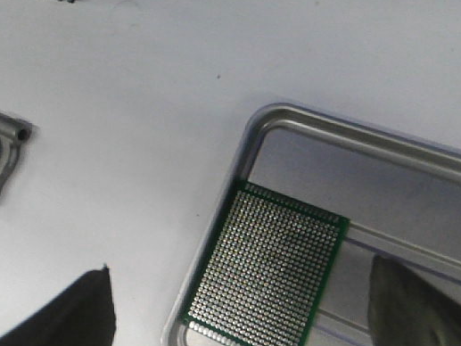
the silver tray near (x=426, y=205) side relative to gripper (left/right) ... Right.
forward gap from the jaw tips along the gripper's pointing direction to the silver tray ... 9.9 cm.
